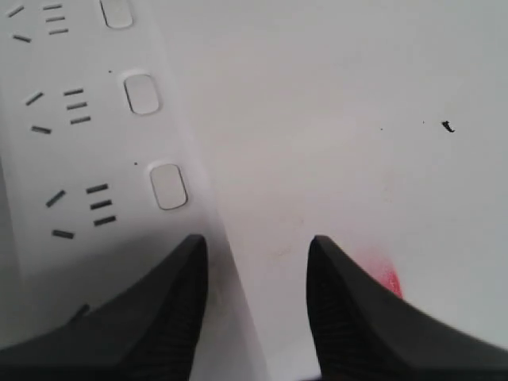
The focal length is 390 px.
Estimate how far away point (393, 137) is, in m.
0.213
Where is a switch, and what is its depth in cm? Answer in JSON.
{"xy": [167, 186], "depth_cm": 15.4}
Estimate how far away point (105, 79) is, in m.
0.164
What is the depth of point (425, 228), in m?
0.200
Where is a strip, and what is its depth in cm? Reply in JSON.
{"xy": [71, 158], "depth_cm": 15.1}
